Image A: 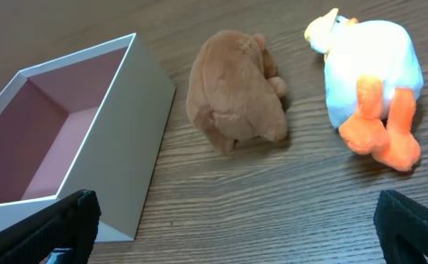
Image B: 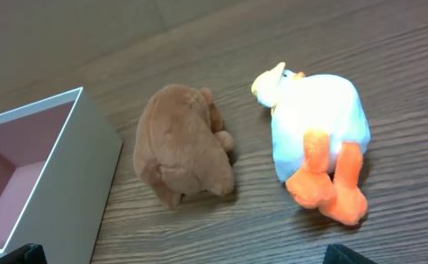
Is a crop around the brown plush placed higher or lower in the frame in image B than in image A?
lower
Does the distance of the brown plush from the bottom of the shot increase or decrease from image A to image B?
decrease
